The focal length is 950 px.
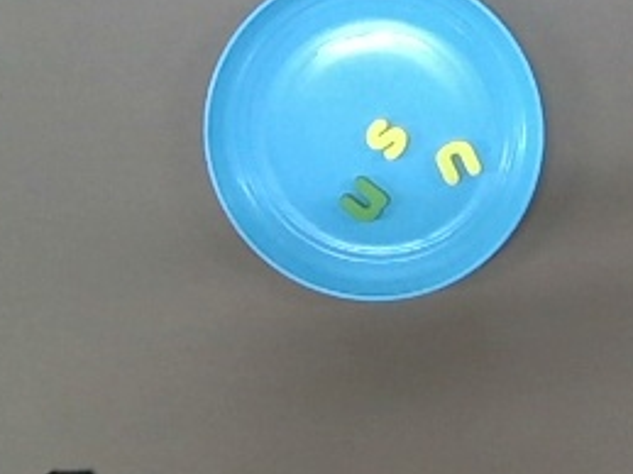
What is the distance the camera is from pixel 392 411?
613 millimetres

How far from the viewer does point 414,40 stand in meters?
0.550

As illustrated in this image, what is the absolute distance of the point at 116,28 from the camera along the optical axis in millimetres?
584

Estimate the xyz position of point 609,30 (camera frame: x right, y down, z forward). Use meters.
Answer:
(0.173, -0.122, 0.535)

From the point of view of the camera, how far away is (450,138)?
22.00 inches

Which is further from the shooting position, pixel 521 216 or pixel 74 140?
pixel 74 140

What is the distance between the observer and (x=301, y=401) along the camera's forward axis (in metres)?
0.621

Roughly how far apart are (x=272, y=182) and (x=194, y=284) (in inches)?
3.40

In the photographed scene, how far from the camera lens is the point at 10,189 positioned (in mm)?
619

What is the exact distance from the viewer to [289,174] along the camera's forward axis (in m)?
0.580

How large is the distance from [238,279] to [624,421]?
0.846 ft

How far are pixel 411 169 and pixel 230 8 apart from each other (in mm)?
146

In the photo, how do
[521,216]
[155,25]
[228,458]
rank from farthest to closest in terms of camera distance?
1. [228,458]
2. [155,25]
3. [521,216]

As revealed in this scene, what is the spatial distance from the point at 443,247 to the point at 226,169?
0.451 feet

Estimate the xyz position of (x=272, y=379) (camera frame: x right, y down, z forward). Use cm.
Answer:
(-2.6, 8.9, 62.1)

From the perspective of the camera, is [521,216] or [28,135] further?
[28,135]

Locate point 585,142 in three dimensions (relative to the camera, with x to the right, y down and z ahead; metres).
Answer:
(0.161, -0.056, 0.553)

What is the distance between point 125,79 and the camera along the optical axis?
0.591 m

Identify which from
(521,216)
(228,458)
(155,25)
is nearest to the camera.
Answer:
(521,216)

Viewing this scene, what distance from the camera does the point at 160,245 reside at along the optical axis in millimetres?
612

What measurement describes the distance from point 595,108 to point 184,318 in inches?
11.31

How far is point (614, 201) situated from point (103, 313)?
0.327 meters

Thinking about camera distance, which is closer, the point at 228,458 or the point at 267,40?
the point at 267,40
